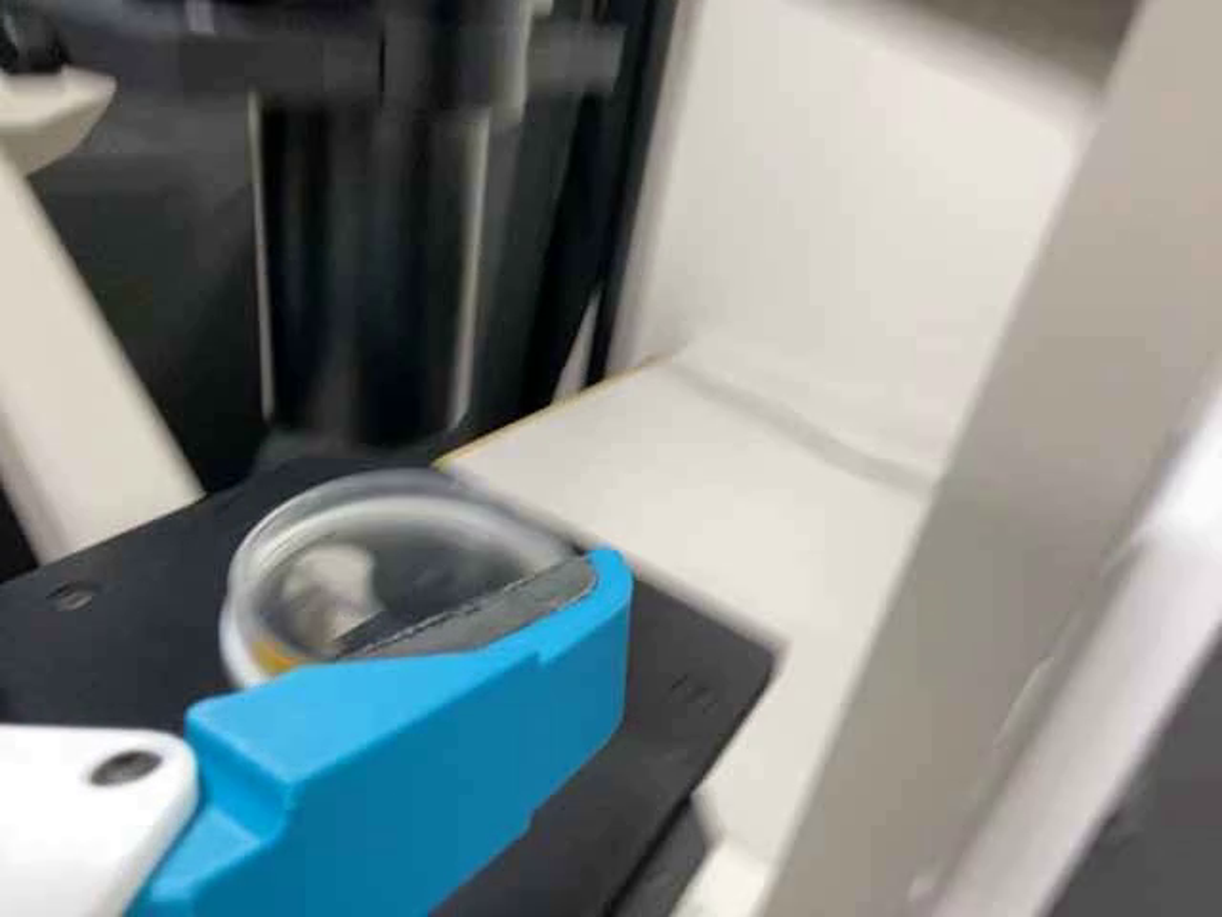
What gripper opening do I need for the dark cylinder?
around 1.6 inches
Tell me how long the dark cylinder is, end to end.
around 2.7 inches
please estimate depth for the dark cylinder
around 6.2 inches
